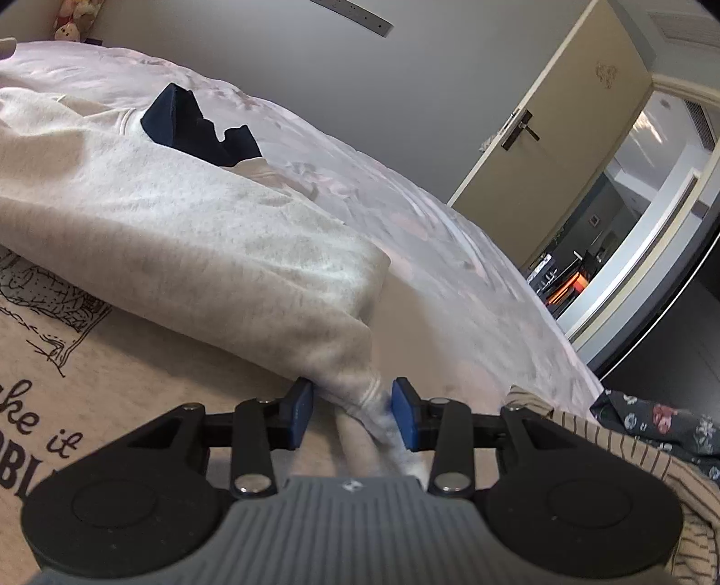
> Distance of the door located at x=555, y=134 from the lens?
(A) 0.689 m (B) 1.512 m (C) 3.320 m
B
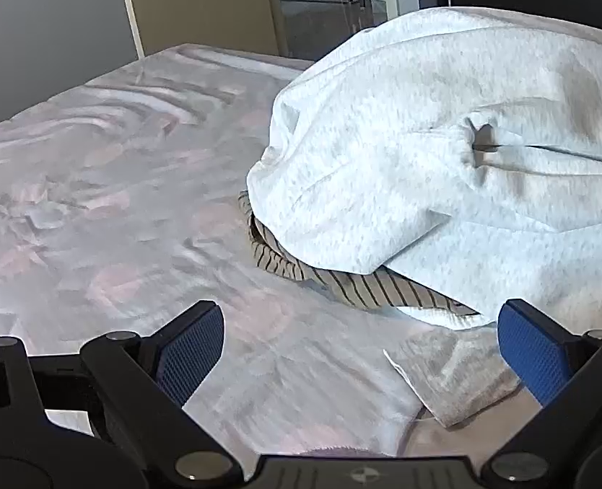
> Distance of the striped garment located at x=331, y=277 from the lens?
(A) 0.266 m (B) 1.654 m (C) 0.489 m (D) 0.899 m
C
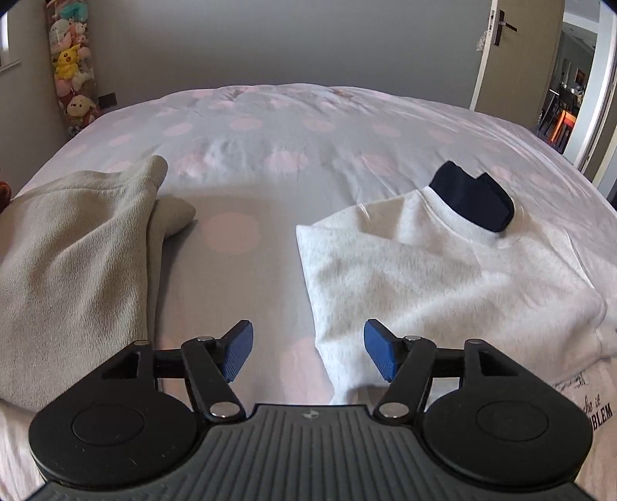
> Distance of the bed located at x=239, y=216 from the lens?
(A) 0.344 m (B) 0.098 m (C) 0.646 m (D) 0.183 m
A
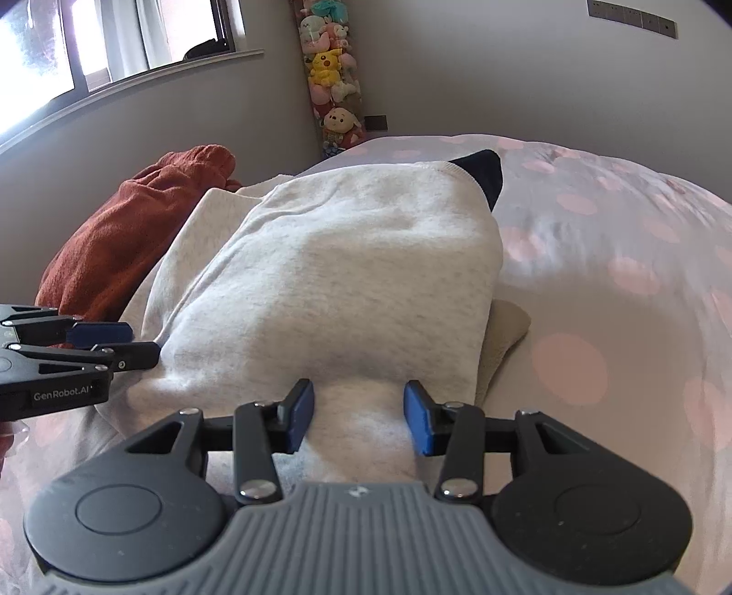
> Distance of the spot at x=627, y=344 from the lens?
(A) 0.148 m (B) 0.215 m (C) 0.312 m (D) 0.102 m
B
